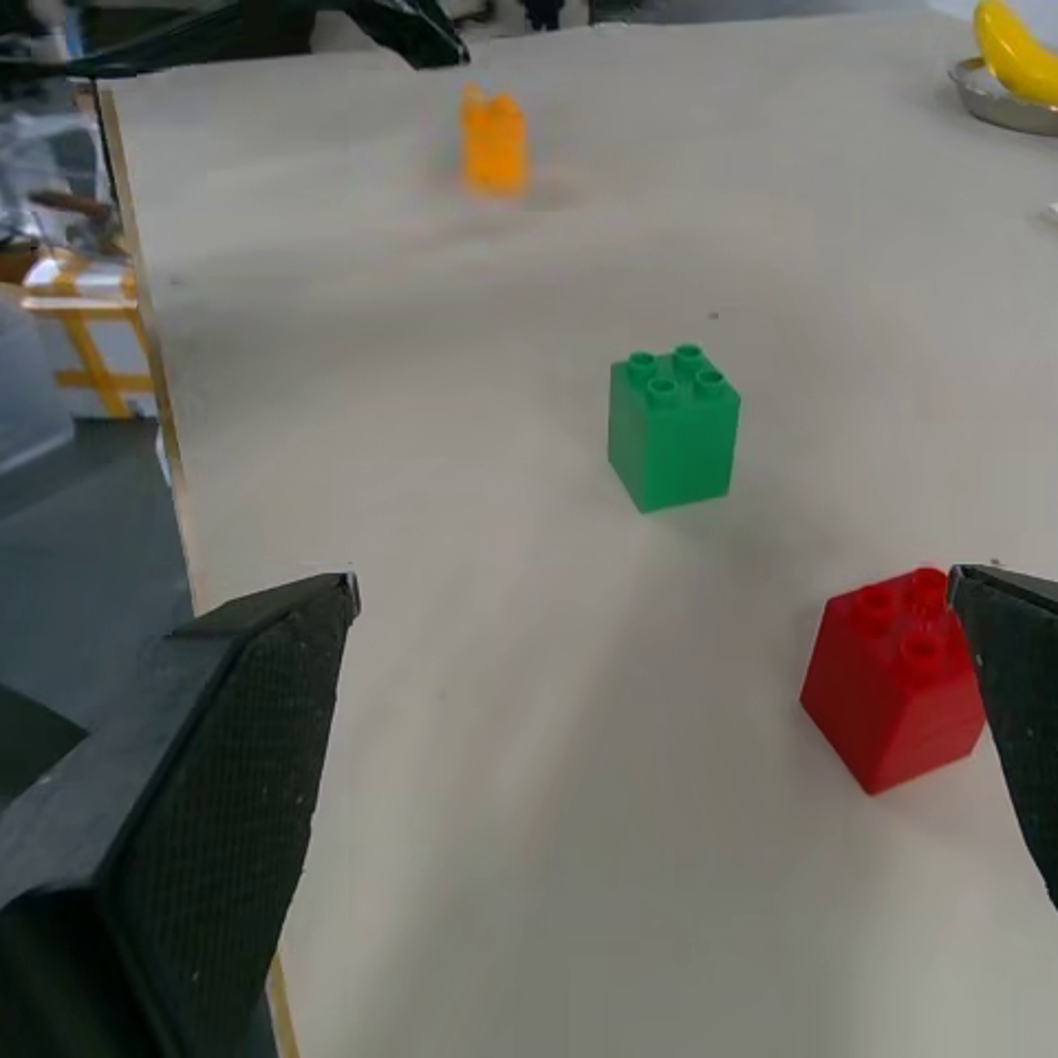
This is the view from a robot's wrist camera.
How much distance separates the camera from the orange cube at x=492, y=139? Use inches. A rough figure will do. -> Around 18 in.
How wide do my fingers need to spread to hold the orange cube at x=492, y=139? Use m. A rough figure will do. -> Close to 0.04 m.
